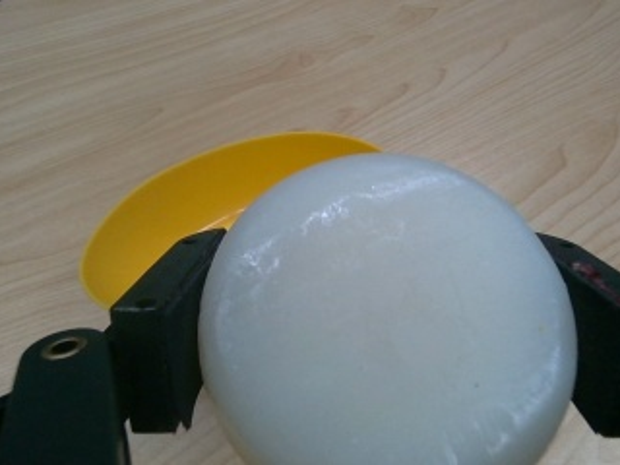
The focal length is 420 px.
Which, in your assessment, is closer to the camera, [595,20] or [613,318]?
[613,318]

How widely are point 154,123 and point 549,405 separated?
0.856ft

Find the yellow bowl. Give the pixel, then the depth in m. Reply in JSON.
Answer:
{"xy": [185, 208], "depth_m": 0.183}

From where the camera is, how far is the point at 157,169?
0.247m

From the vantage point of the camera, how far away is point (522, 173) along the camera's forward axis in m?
0.244

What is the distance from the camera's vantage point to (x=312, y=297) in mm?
70

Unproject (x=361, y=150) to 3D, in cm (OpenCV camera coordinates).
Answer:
(2.3, -3.6, 18.5)

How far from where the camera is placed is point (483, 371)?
0.210 ft

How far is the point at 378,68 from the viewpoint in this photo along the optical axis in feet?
0.964

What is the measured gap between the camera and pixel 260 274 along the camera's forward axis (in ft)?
0.239

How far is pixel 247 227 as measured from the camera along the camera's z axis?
0.079 m

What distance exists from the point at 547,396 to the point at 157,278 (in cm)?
6.8

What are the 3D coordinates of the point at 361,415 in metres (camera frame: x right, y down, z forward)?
(0.008, 0.027, 0.062)

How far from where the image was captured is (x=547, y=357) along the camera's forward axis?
0.066 m

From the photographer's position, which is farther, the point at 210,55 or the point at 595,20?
the point at 595,20

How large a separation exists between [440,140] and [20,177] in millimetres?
247

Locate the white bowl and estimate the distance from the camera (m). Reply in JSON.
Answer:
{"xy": [388, 314], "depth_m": 0.068}

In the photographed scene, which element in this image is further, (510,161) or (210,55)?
(210,55)

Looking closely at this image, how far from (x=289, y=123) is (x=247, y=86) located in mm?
45
